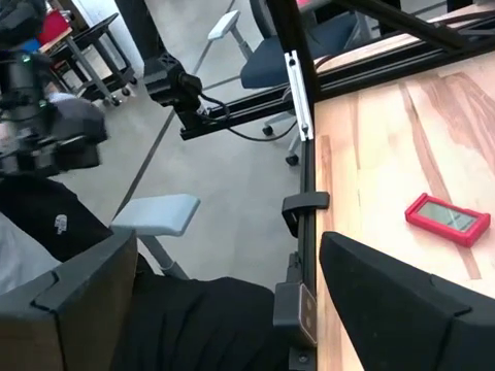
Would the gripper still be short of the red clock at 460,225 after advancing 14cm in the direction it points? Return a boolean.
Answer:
true
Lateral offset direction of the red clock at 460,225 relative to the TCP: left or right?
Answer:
right
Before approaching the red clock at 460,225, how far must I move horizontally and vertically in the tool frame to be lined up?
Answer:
24.3cm right and 9.3cm down
